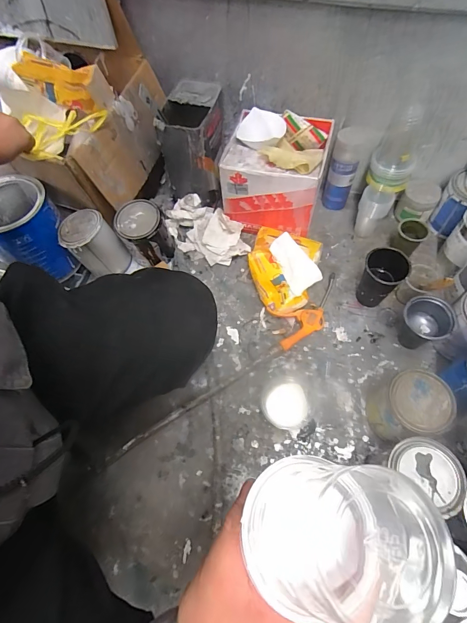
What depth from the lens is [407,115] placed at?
0.730 m

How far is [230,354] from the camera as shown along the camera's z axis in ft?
2.487

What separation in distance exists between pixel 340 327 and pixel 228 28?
67.1 cm

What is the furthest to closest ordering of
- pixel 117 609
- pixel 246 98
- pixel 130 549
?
pixel 246 98 → pixel 130 549 → pixel 117 609

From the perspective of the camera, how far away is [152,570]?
1.918ft

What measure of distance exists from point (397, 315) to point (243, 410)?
415mm

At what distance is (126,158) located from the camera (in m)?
0.778

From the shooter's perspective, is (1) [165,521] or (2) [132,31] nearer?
(1) [165,521]

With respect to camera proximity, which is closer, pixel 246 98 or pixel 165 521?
pixel 165 521

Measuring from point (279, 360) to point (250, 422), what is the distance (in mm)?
147

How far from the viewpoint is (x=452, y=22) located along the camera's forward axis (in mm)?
580

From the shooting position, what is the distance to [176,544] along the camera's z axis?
23.46 inches

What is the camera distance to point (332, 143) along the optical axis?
829 mm

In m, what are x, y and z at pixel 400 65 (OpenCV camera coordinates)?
(0.326, -0.480, 0.661)

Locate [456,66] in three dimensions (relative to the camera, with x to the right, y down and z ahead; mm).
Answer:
(416, -457, 633)

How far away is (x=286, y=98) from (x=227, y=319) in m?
0.535

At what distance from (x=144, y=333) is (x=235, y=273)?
1.635ft

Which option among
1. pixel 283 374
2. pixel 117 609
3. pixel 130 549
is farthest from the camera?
pixel 283 374

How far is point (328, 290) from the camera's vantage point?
31.99 inches

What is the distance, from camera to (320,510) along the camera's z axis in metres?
0.195

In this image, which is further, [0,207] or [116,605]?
[0,207]

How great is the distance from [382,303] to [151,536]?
26.63 inches

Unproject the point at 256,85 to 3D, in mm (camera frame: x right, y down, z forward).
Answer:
(54, -525, 788)
